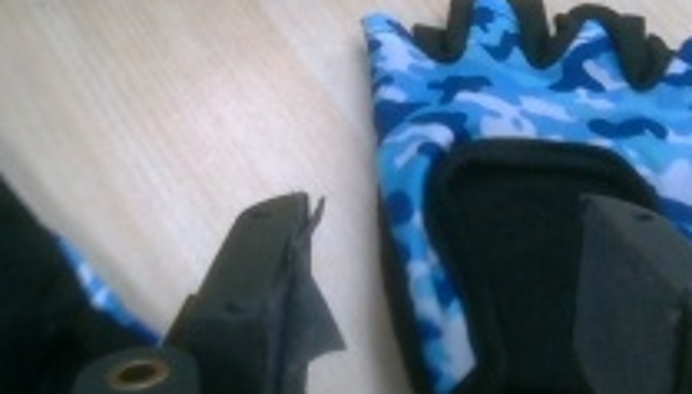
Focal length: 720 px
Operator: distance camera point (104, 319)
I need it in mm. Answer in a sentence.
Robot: It's about 138 mm away.
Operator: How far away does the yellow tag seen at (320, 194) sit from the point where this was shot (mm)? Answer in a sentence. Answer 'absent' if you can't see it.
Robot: absent
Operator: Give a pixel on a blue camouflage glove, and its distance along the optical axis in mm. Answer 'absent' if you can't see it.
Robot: (554, 117), 168 mm
